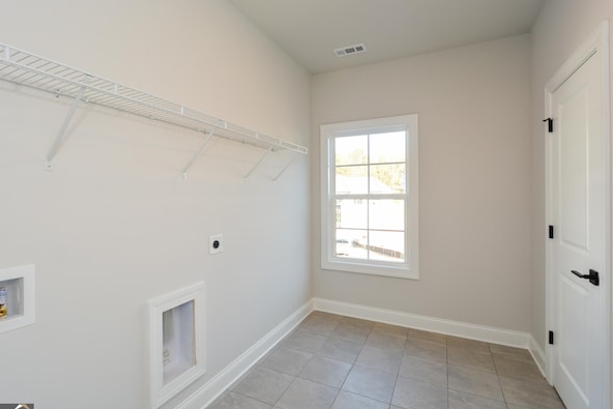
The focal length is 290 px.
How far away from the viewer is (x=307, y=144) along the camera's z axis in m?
3.38

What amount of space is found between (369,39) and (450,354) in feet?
9.47

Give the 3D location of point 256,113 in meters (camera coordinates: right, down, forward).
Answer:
(-0.42, -0.77, 2.44)

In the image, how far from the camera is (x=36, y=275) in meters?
1.12

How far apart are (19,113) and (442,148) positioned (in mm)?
3053

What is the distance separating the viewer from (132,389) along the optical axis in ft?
4.80

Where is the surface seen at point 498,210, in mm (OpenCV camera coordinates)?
(1768, 56, 2742)

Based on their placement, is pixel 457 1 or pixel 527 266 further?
pixel 527 266

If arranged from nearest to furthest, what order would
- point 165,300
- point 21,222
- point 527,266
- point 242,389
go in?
point 21,222
point 165,300
point 242,389
point 527,266

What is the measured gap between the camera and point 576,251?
71.5 inches

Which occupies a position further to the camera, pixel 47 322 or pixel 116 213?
pixel 116 213

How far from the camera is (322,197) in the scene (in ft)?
11.3

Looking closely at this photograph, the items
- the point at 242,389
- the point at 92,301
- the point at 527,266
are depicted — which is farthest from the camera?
the point at 527,266

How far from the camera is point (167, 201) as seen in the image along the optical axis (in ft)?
5.44

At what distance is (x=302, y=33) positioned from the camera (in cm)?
259

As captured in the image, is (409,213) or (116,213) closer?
(116,213)

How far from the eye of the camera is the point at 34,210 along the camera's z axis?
1112mm

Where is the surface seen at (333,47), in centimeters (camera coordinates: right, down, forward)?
(26, -152, 283)

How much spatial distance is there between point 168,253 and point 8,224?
0.72 meters

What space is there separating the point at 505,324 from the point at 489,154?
5.16 feet

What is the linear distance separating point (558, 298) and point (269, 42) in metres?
3.03

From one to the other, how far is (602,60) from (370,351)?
2.47 m

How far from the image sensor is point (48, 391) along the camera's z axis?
1.15m
